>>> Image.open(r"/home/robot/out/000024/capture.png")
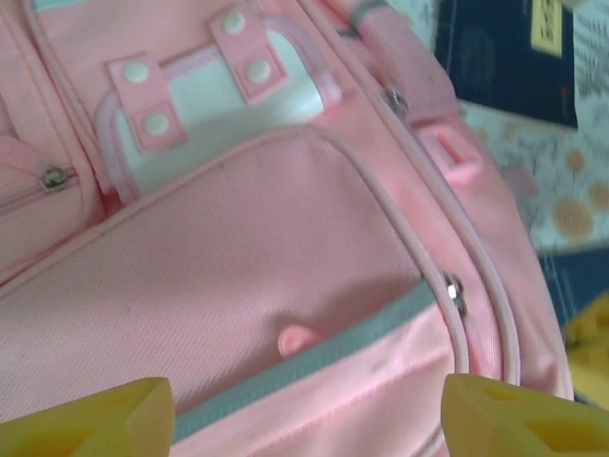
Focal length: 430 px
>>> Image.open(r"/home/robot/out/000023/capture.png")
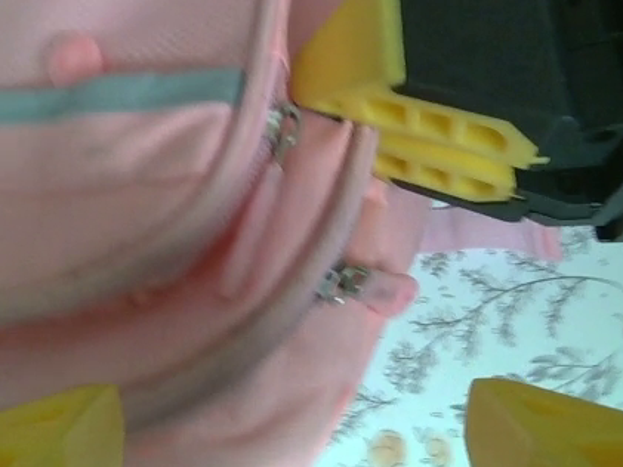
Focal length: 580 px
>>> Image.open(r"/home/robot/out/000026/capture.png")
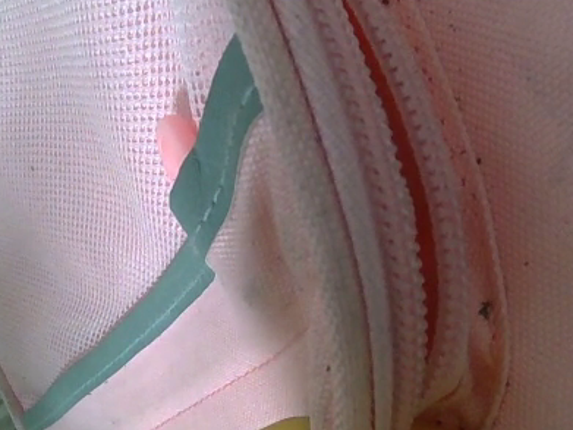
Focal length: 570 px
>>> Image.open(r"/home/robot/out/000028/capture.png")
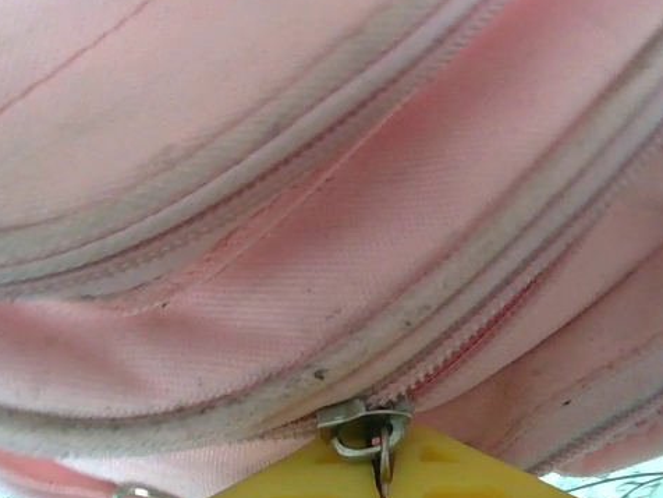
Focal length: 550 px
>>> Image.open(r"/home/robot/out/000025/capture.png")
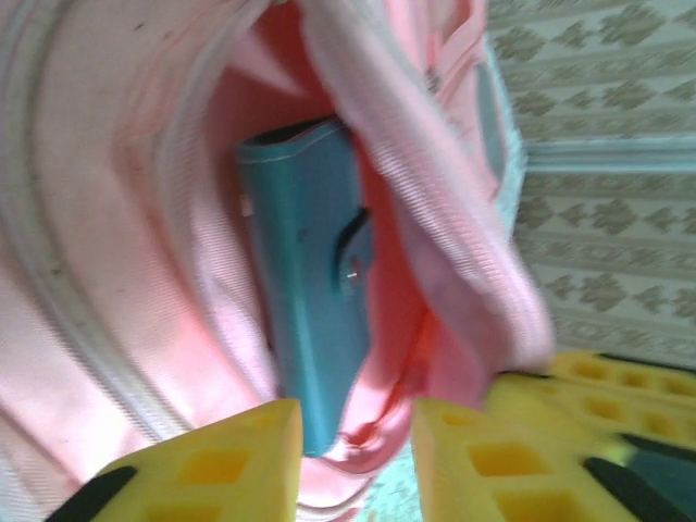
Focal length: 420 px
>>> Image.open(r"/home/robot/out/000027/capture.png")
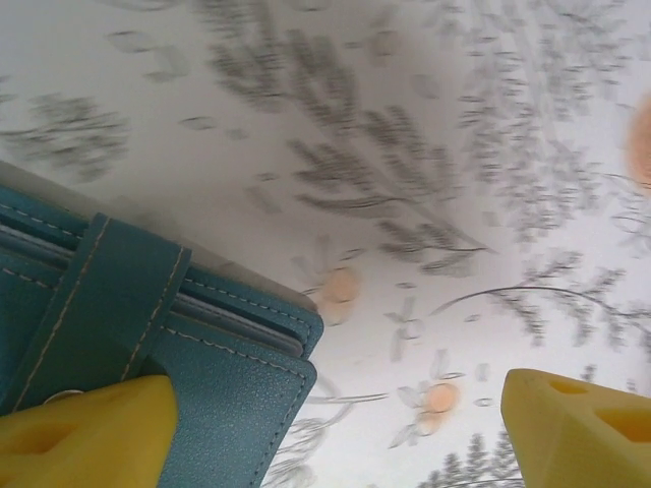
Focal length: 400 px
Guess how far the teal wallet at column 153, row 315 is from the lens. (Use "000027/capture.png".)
About 8.9 centimetres.
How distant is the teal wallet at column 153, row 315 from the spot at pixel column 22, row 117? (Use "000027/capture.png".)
It's about 5.0 centimetres.
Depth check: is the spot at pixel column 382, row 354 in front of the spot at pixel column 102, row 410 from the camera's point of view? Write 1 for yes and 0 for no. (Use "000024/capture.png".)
0
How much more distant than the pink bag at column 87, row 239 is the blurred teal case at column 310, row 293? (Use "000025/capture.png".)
Just about 2.8 centimetres.
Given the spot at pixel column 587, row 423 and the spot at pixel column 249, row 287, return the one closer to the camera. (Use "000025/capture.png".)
The spot at pixel column 587, row 423, by the look of it.
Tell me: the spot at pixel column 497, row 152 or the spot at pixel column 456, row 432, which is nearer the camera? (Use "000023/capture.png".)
The spot at pixel column 497, row 152 is the nearer one.
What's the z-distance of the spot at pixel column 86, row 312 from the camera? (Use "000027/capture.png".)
Close to 8.5 centimetres.
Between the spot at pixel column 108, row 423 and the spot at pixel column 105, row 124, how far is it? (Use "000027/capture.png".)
6.2 centimetres
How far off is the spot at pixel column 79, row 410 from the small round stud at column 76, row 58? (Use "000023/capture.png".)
My estimate is 10.0 centimetres.
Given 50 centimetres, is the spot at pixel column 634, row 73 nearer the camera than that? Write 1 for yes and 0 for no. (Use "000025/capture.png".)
0
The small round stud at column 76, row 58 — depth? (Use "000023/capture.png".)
Estimated at 14.5 centimetres.
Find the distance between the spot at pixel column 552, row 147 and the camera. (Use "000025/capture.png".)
That's 81.7 centimetres.
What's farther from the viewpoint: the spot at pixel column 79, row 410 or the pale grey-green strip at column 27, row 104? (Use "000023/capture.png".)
The pale grey-green strip at column 27, row 104.
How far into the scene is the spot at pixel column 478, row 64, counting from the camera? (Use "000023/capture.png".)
Roughly 12.0 centimetres.
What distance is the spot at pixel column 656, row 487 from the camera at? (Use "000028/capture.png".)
About 16.0 centimetres.
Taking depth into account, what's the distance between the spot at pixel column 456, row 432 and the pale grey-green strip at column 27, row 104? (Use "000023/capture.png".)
Just about 24.2 centimetres.
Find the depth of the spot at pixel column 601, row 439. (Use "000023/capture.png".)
I'd say 7.4 centimetres.
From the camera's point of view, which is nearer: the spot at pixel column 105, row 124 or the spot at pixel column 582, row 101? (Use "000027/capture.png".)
I'd say the spot at pixel column 105, row 124.
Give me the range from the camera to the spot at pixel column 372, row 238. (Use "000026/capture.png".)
The camera is 6.6 centimetres from the spot at pixel column 372, row 238.
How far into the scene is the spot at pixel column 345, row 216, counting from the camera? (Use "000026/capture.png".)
Roughly 6.6 centimetres from the viewpoint.
